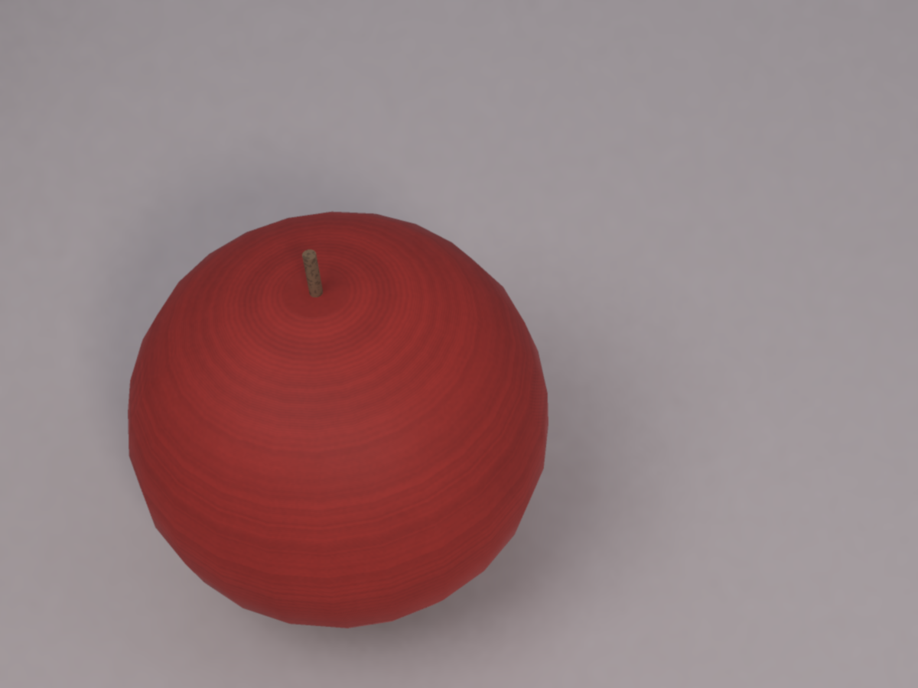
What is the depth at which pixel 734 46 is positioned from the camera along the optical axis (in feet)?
1.516

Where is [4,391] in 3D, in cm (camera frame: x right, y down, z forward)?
(-10.6, 1.1, 40.1)

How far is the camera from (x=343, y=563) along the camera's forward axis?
1.015 feet

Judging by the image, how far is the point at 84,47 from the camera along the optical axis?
0.477 m

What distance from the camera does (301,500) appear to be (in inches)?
11.94

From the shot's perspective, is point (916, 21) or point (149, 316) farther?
point (916, 21)

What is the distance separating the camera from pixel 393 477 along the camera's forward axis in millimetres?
304

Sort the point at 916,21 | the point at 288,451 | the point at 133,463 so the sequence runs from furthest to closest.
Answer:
the point at 916,21
the point at 133,463
the point at 288,451

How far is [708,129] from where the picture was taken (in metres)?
0.443

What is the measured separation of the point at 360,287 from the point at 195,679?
3.71 inches

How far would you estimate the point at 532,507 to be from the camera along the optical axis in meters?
0.372

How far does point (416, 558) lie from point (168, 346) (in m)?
0.060

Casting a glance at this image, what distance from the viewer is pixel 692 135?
0.441 m

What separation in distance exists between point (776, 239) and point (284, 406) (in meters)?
0.161

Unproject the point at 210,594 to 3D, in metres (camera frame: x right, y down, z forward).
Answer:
(-0.052, 0.053, 0.363)

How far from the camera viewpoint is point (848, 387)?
38.8 cm

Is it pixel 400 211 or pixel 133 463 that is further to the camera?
pixel 400 211

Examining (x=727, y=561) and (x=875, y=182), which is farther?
(x=875, y=182)

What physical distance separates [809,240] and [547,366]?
7.4 centimetres

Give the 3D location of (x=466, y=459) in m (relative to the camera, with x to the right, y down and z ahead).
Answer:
(0.001, 0.021, 0.310)

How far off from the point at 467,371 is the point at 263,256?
0.045m

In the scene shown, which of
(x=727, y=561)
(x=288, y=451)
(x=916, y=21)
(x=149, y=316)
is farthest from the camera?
(x=916, y=21)

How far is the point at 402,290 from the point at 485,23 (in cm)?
17.9
